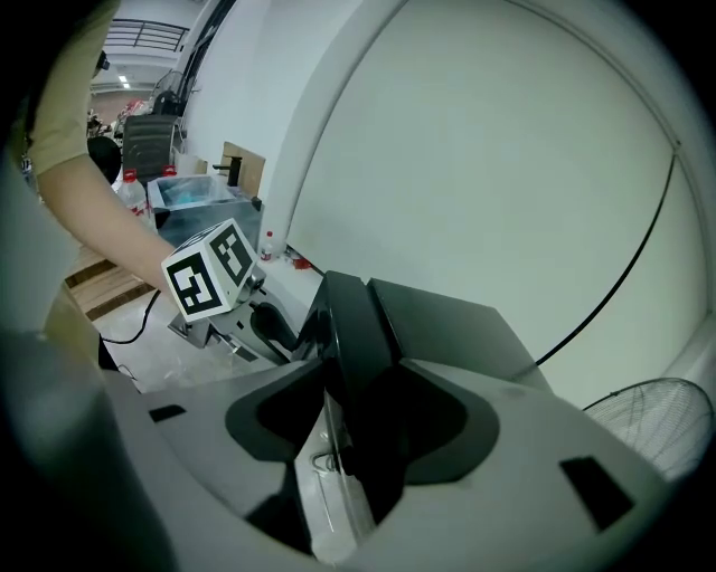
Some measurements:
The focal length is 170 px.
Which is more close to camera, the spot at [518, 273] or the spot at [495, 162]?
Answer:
The spot at [495, 162] is nearer.
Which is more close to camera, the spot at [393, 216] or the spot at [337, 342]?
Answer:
The spot at [337, 342] is nearer.
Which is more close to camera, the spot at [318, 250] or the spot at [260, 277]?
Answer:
The spot at [260, 277] is nearer.
